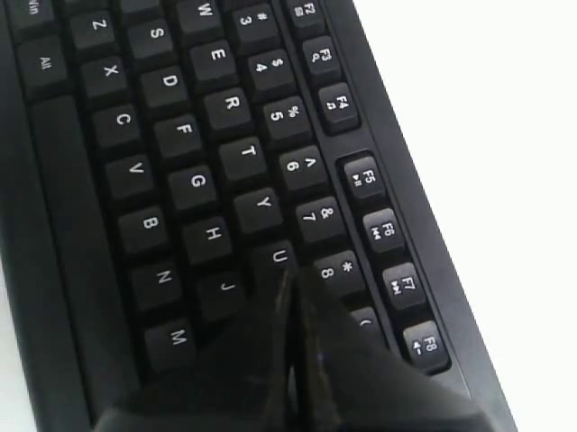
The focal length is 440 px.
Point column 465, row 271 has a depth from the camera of 0.168m.
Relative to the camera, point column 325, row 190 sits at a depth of 0.154m.
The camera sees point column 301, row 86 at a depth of 0.162m.
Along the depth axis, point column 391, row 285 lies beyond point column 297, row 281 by 0.040m.
